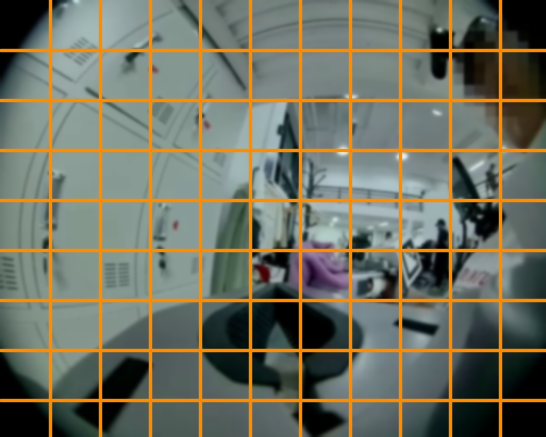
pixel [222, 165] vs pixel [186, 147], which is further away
pixel [222, 165]
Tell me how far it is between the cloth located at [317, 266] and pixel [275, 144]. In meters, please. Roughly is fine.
~2.5 m
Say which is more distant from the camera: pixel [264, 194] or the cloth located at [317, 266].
pixel [264, 194]
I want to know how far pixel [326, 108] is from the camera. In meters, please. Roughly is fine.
~3.5 m
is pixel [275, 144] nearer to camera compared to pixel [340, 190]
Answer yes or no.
yes
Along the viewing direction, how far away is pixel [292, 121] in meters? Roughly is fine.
~3.8 m
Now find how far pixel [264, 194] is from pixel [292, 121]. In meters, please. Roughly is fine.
~3.8 m
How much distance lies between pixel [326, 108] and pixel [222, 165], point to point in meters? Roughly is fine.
~4.9 m
